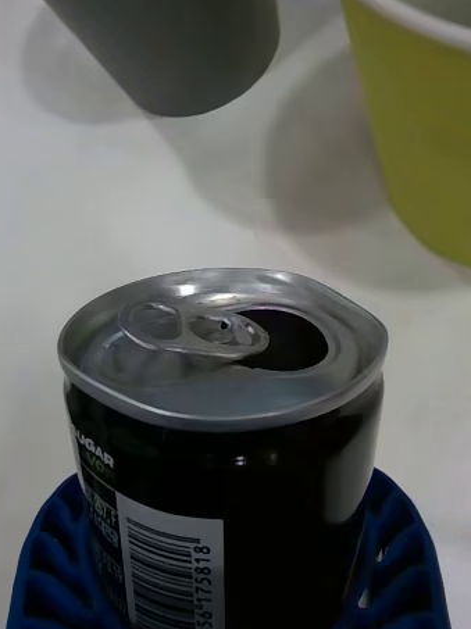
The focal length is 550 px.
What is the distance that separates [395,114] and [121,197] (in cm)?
27.6

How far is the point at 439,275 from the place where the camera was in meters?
0.369

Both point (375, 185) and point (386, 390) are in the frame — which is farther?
point (375, 185)

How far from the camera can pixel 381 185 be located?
0.399 metres

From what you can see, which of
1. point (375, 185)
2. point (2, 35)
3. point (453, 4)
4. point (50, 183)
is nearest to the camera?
point (453, 4)

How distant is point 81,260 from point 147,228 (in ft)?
0.204

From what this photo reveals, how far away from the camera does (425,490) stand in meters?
0.332

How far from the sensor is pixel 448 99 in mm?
195

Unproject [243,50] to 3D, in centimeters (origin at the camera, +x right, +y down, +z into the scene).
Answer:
(0.7, -20.8, 42.0)

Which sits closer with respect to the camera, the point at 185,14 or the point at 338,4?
the point at 185,14

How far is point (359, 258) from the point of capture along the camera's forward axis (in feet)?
1.271

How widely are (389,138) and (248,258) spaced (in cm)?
15.9

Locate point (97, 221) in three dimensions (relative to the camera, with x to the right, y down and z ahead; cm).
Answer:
(-11.6, -7.9, 45.6)

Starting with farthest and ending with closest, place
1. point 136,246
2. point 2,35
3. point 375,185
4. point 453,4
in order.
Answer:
point 2,35, point 136,246, point 375,185, point 453,4

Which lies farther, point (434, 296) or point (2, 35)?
point (2, 35)

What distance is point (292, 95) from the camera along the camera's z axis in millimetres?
442

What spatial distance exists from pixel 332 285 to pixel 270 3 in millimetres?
234

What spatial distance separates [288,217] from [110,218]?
151 mm

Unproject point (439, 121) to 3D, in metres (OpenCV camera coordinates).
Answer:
(0.081, -0.077, 0.214)

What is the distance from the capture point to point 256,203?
1.385 feet

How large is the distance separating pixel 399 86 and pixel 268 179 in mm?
218

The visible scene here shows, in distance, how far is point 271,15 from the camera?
17.00 inches

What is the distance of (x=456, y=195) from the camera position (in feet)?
0.892
